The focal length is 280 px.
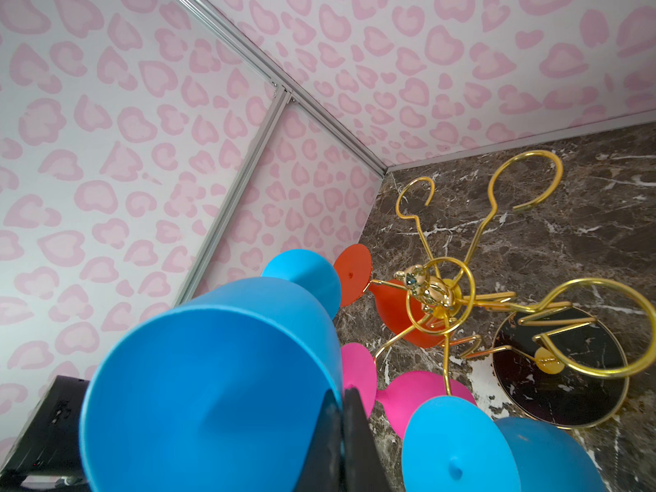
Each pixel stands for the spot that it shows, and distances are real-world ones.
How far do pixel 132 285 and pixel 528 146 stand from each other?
91.5 centimetres

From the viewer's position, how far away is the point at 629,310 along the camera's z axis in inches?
13.43

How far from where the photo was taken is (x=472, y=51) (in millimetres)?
476

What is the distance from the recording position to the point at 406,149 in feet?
2.672

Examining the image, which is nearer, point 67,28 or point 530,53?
point 530,53

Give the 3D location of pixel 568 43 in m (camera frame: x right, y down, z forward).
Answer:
(0.362, -0.285, 0.400)

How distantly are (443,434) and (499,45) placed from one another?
547 millimetres

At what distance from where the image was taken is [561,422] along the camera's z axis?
0.338 meters

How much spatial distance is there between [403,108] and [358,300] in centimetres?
47.5

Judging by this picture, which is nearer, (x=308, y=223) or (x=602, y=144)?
(x=602, y=144)

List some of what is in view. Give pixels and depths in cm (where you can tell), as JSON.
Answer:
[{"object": "rack", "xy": [437, 293], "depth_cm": 22.5}, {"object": "orange glass", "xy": [395, 316]}]

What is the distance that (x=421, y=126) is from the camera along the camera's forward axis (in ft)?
2.282

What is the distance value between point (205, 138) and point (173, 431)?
0.718m

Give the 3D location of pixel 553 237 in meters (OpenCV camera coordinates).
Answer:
(0.376, -0.014, 0.443)

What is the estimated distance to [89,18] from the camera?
0.580m

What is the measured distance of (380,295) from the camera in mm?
361

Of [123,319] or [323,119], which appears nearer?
[123,319]

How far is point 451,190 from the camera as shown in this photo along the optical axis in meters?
0.659
